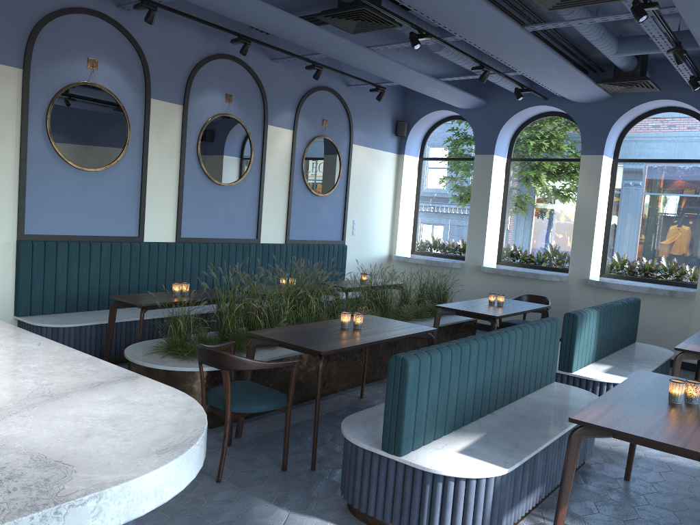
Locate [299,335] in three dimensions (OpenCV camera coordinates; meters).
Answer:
(-0.35, 0.51, 4.24)

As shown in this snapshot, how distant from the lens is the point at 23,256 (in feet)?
18.1

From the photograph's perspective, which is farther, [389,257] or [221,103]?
[389,257]

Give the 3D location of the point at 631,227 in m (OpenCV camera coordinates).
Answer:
(3.92, -0.48, 8.46)

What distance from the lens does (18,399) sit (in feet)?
5.00

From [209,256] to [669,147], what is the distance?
20.4 ft

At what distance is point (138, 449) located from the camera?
128 cm

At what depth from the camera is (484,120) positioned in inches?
364

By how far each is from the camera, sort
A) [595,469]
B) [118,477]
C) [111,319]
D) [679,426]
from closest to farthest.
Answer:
[118,477], [679,426], [595,469], [111,319]

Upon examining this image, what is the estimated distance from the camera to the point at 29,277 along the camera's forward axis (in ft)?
18.3

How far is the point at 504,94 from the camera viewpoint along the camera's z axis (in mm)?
9054

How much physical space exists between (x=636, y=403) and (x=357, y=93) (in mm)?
6979

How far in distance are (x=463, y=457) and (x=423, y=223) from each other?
768 cm

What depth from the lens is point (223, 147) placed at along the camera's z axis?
7.26 metres

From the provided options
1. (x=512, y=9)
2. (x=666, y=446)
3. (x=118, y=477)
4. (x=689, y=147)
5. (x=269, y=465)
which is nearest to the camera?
(x=118, y=477)

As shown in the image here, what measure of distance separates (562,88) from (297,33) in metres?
3.49

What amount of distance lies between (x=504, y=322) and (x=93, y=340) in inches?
181

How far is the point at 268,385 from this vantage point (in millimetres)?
4766

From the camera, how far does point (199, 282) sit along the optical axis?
7.12 meters

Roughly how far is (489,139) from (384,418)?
6.99m

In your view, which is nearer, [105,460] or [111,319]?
[105,460]

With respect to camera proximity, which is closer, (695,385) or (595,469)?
(695,385)

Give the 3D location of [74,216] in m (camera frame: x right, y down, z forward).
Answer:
(-2.69, -0.45, 5.93)
